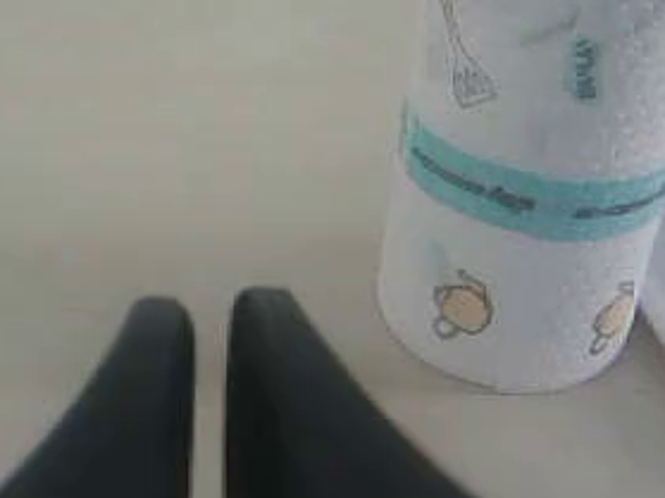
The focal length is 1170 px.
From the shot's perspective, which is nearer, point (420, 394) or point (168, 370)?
point (168, 370)

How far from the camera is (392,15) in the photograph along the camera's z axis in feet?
1.868

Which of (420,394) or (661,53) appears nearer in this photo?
(661,53)

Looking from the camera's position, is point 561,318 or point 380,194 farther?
point 380,194

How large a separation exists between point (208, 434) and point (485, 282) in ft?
0.305

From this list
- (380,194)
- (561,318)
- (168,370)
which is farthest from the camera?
(380,194)

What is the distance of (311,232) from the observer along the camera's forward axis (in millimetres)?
430

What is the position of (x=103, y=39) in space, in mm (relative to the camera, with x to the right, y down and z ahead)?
(-106, -97, 530)

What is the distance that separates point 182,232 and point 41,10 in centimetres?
18.4

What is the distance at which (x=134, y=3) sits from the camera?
1.835 feet

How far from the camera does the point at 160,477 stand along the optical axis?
0.082 meters

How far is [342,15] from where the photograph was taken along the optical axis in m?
0.566

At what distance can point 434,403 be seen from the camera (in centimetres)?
37.0

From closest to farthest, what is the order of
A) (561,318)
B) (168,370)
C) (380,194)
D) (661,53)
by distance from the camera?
(168,370) < (661,53) < (561,318) < (380,194)

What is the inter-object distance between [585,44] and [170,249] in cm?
17.3

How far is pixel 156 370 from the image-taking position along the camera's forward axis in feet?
0.321

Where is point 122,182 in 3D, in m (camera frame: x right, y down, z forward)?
(-0.080, -0.025, 0.444)

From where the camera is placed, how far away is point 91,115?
0.479m

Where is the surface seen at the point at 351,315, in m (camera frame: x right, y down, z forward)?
(0.006, 0.022, 0.398)

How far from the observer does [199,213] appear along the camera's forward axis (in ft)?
1.420

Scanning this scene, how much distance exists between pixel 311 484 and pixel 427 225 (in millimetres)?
278

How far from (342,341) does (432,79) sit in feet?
0.320
